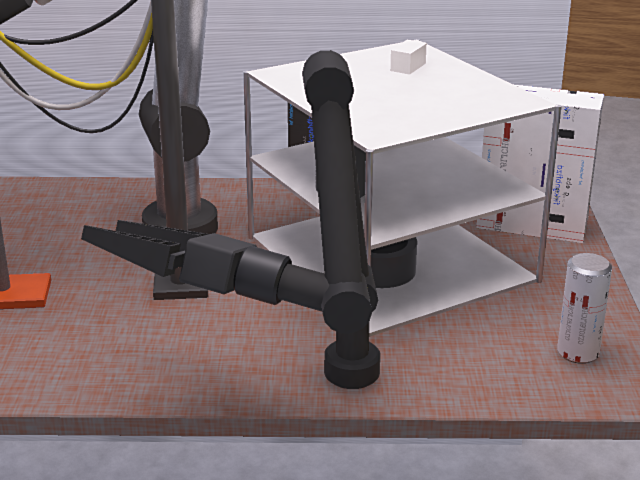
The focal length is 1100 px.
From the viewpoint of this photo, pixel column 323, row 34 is 2.0 metres away.
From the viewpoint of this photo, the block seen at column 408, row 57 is 1.5 metres away.
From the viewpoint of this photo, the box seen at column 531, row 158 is 1.6 metres away.
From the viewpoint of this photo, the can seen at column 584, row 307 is 1.3 metres away.
